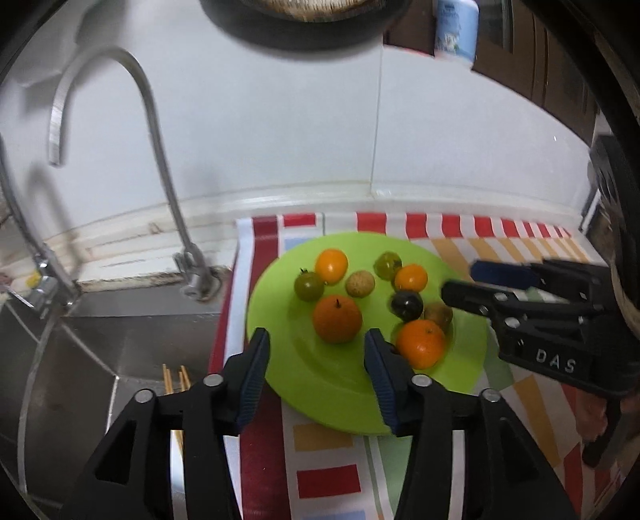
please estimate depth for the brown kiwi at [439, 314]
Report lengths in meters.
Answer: About 0.190 meters from the camera.
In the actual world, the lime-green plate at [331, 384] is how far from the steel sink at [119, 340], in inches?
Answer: Just about 9.9 inches.
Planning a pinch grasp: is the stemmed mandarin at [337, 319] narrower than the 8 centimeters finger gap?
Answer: Yes.
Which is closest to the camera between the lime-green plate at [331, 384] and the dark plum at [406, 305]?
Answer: The lime-green plate is the nearer one.
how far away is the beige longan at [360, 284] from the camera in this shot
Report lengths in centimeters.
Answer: Around 22.5 centimeters.
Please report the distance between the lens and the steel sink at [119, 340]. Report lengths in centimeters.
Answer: The camera is 21.4 centimeters from the steel sink at [119, 340].
